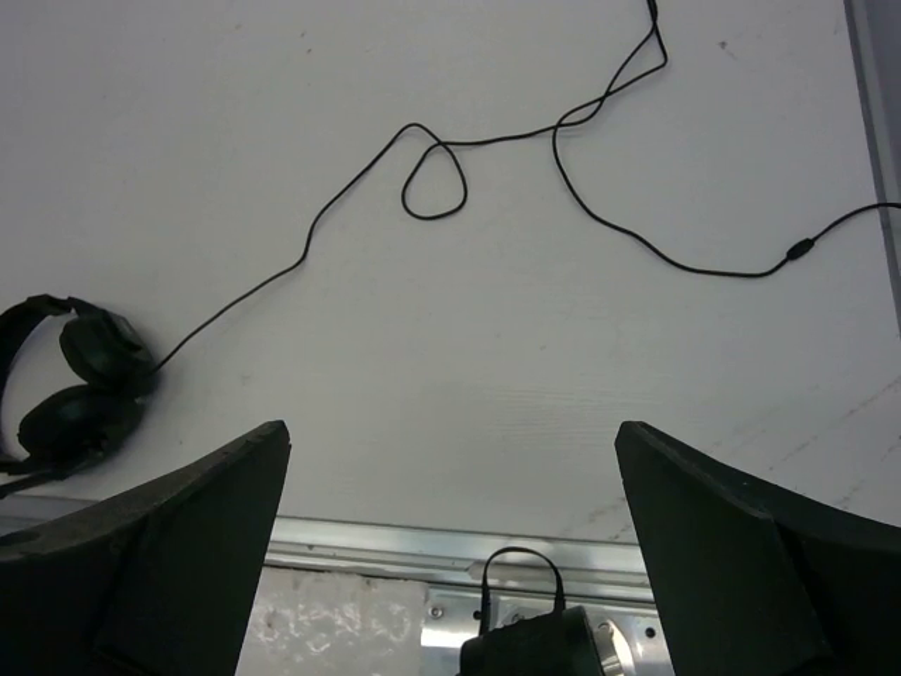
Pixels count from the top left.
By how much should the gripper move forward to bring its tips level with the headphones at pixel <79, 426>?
173 millimeters.
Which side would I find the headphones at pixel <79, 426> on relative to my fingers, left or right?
Left.
